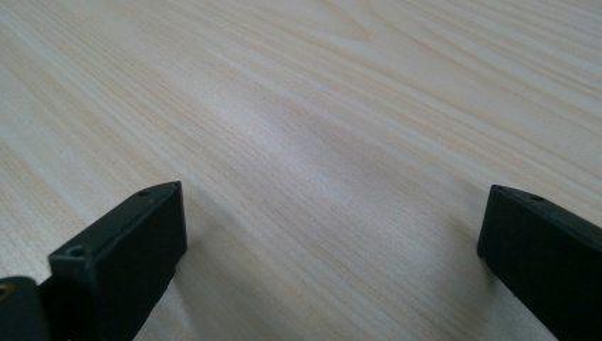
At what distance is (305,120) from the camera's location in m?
0.122

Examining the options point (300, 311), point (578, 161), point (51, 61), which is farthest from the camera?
point (51, 61)

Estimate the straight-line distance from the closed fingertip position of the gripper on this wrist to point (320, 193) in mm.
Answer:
5

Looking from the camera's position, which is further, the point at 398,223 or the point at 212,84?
the point at 212,84

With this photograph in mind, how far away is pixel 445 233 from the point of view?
0.333 feet

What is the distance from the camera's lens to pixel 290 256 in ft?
0.324

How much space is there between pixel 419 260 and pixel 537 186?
0.173 ft

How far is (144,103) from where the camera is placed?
0.126 m

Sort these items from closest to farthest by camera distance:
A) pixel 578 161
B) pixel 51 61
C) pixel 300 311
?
1. pixel 300 311
2. pixel 578 161
3. pixel 51 61

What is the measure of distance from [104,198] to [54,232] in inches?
0.71

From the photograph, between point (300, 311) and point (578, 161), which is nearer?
point (300, 311)

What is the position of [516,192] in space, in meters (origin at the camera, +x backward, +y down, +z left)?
(-0.078, 0.006, -0.055)

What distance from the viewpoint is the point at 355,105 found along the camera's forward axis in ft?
0.409

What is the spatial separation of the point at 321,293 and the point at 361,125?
2.49 inches

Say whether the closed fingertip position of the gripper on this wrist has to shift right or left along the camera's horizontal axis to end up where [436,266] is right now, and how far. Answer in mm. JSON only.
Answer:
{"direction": "right", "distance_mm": 34}

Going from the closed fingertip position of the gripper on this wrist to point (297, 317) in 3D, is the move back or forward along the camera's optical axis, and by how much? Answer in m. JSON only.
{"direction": "back", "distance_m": 0.021}

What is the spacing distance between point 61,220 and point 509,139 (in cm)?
16.4

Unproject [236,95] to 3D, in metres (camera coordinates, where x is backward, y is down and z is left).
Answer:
(-0.127, -0.031, 0.026)

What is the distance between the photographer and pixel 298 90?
0.128 metres

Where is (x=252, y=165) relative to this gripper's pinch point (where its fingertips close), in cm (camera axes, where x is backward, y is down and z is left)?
(-0.1, -0.8, 2.6)

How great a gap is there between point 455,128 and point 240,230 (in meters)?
0.089

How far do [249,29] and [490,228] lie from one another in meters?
0.127

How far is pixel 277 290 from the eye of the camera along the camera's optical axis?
0.094 meters

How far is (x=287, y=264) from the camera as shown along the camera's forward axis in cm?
9.8

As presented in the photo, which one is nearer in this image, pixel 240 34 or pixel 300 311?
pixel 300 311

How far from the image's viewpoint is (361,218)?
104 mm

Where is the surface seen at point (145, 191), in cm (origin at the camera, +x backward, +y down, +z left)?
(-7.5, 0.5, 3.8)
